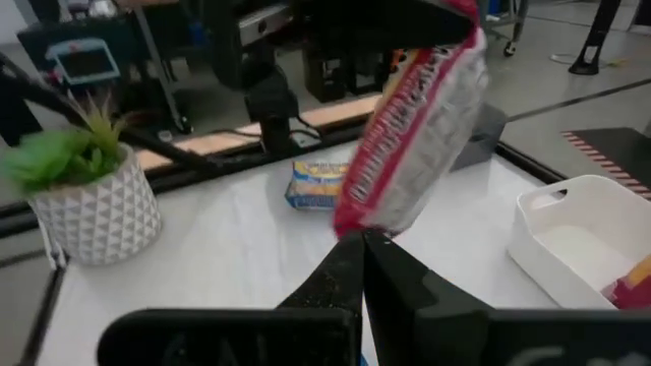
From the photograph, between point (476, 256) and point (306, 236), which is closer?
point (476, 256)

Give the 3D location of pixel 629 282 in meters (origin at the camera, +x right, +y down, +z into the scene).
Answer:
(0.300, 0.096, 0.323)

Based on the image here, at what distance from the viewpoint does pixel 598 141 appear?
213.3 centimetres

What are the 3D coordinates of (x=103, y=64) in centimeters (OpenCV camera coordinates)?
(-145.0, -78.1, 211.1)

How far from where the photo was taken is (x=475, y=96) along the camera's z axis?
16.7cm

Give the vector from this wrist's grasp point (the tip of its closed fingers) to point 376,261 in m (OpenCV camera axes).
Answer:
(0.002, 0.001, -0.028)

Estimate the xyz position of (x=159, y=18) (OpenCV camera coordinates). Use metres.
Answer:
(-1.162, -1.152, 2.258)

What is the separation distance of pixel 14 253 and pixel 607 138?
113.46 inches

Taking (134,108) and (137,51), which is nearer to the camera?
(137,51)

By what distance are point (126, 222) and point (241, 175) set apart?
0.216m

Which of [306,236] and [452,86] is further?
[306,236]

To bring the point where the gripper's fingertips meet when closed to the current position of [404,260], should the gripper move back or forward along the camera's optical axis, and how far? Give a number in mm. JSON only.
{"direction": "back", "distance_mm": 30}

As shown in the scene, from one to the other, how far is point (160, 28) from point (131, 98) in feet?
1.882

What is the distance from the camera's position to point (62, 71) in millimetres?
2069

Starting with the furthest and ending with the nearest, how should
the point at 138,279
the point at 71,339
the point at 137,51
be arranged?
the point at 137,51 > the point at 138,279 > the point at 71,339

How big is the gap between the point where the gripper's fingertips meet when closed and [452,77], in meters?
0.101

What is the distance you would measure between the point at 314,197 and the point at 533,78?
10.976ft

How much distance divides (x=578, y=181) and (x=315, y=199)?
0.344 meters

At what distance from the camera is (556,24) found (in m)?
4.156

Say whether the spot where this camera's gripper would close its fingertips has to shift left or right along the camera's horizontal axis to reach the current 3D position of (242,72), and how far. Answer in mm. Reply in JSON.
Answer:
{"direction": "left", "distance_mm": 49}

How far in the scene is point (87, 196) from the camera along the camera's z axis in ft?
1.267

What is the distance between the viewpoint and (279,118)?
0.600 m

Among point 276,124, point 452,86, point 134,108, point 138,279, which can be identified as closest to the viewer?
point 452,86

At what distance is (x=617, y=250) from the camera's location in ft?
1.341

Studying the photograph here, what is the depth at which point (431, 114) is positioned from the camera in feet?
0.531

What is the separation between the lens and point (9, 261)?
47.0 cm

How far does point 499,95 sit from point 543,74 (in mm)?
688
